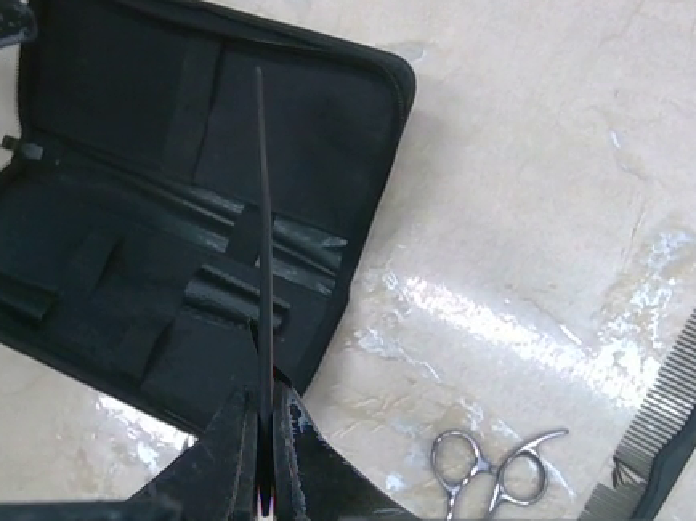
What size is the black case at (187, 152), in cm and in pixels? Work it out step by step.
True span ≈ 21.0 cm
Edge pixels: (103, 391), (237, 13)
Span in the image = √((237 − 103)² + (391 − 13)²) = 401 px
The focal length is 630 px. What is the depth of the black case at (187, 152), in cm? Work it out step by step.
Depth = focal length × true span ÷ span in the image = 630 × 21.0 ÷ 401 = 33.0 cm
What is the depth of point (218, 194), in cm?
34.1
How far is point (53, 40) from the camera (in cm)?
35.5
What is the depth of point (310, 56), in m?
0.32
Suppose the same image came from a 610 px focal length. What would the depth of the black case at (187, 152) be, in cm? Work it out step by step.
Depth = focal length × true span ÷ span in the image = 610 × 21.0 ÷ 401 = 31.9 cm
